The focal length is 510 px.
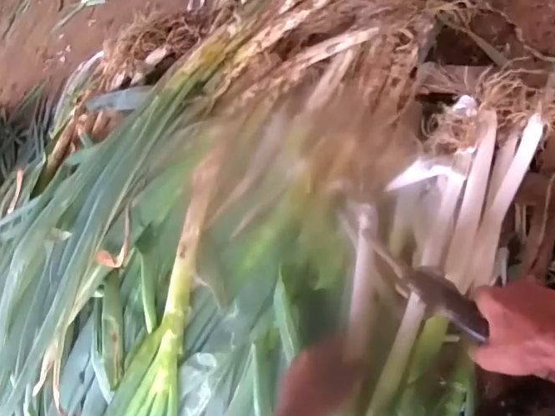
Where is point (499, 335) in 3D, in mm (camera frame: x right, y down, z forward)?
(186, 110, 395)

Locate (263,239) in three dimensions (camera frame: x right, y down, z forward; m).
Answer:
(-0.018, 0.041, 0.661)

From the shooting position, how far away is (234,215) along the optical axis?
0.67 meters

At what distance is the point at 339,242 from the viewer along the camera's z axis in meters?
0.64

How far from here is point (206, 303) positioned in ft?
2.14

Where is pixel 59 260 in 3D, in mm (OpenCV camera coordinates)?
(-279, 62, 603)

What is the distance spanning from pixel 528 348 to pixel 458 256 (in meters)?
0.19

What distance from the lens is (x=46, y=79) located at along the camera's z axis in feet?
6.63

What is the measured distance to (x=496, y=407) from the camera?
0.43 m

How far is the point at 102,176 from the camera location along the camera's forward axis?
2.056ft

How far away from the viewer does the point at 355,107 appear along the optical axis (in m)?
0.69

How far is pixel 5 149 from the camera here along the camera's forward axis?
6.217ft

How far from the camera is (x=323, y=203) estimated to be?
653 mm
